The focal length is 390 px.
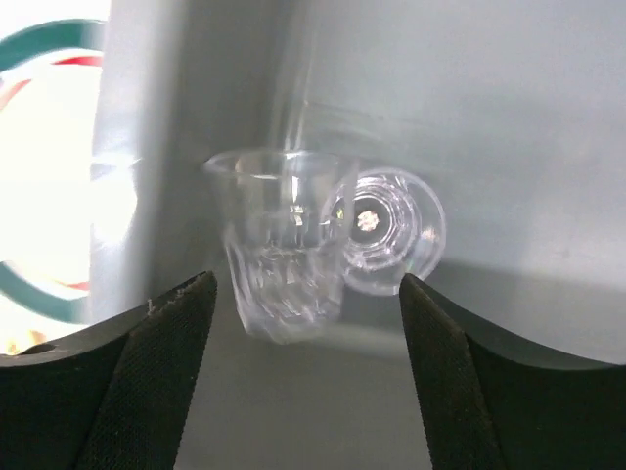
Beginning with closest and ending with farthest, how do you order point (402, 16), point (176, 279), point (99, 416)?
point (99, 416) < point (176, 279) < point (402, 16)

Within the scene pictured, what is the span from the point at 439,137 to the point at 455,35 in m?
0.068

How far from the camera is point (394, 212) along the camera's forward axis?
0.267 metres

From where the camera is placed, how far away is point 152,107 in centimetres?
12.6

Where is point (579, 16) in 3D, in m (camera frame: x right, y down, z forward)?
(0.173, -0.144, 0.254)

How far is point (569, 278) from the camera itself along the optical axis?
0.277 metres

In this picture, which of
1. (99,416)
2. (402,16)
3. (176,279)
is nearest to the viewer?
(99,416)

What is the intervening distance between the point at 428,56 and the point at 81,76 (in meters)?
0.235

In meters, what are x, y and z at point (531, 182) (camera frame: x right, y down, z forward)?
(0.148, -0.035, 0.269)

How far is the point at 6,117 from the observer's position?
261mm

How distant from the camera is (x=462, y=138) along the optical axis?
264 mm

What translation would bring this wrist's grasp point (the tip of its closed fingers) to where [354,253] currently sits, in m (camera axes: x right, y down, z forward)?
(0.028, -0.005, 0.116)

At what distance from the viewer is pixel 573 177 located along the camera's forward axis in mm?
269

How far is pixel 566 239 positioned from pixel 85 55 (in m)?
0.358

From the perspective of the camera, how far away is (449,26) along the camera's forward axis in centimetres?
25.5

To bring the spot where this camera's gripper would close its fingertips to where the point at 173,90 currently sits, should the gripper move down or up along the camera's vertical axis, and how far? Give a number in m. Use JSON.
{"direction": "up", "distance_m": 0.068}

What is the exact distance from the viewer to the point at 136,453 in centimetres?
8.9

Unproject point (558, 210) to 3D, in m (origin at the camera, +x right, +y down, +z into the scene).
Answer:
(0.168, -0.016, 0.271)

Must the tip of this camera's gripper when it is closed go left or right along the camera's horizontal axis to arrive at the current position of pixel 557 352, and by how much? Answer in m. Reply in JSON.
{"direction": "right", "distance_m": 0.053}

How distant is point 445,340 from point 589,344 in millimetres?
258

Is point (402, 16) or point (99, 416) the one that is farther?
point (402, 16)

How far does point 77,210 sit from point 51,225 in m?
0.022

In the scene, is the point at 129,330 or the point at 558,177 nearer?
the point at 129,330

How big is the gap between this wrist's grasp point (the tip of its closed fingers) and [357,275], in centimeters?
12.2

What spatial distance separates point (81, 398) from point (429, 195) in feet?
0.781

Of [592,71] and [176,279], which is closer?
[176,279]

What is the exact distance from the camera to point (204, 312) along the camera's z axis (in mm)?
138
